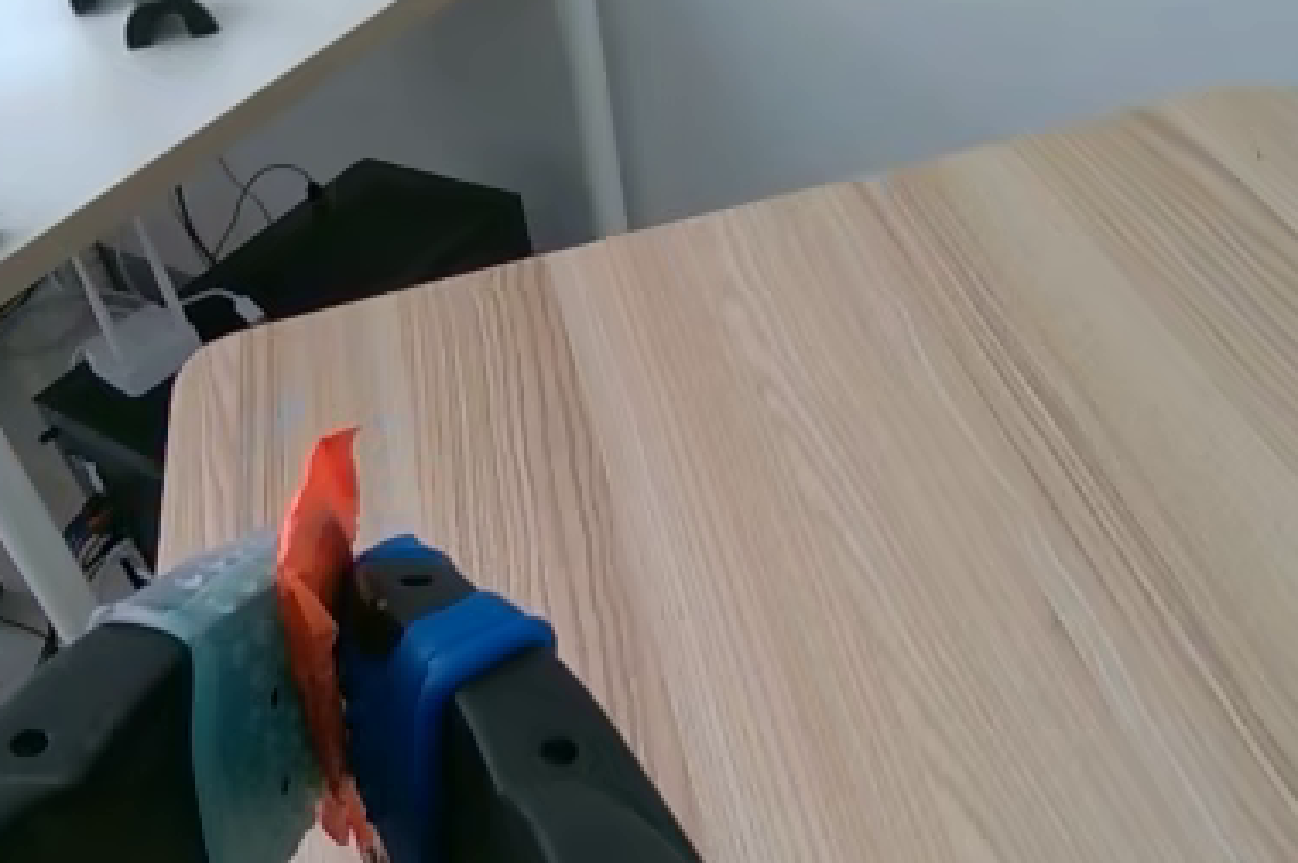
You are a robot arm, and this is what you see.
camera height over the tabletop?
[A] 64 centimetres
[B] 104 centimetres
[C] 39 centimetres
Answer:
[C] 39 centimetres
